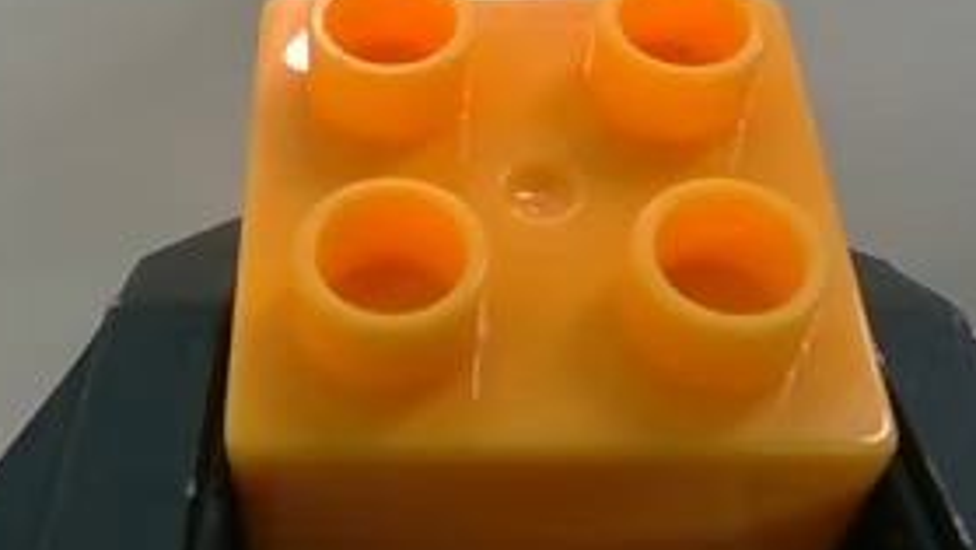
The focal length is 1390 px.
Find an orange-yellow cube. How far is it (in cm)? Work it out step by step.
Location: (564, 429)
Opposite edges: (232, 345), (869, 345)
Apparent size = 869 - 232 = 637 px
Real size ≈ 3.2 cm
Depth = focal length × real size / apparent size = 1390 × 3.2 / 637 = 7.0 cm
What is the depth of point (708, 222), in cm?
7.0
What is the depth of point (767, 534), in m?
0.071
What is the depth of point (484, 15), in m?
0.085
